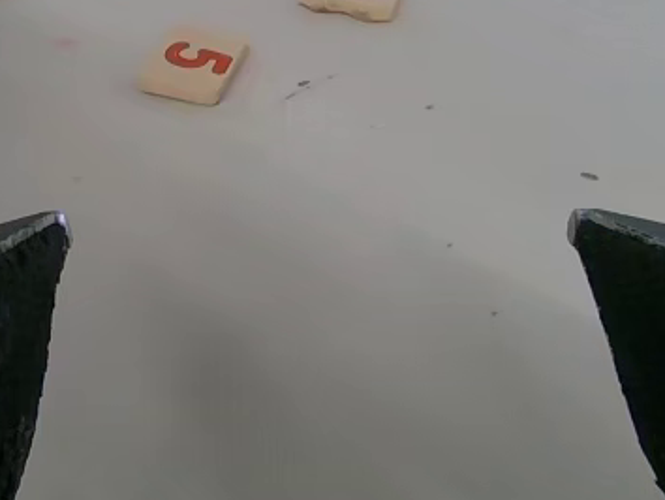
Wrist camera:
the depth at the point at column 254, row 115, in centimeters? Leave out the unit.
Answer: 21.6
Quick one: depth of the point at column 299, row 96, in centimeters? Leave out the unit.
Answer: 22.6
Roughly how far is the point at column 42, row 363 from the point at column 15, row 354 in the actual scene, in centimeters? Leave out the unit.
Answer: 1.1
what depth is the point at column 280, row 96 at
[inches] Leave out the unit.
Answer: 8.9
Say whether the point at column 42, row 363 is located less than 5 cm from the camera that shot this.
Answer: no
